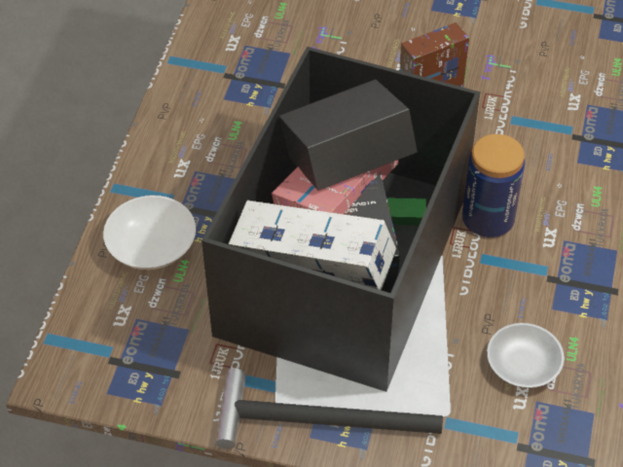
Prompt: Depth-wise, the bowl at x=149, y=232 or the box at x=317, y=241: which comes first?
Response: The box.

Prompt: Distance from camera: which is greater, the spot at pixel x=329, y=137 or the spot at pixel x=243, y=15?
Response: The spot at pixel x=243, y=15.

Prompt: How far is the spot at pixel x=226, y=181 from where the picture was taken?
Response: Approx. 212 centimeters.

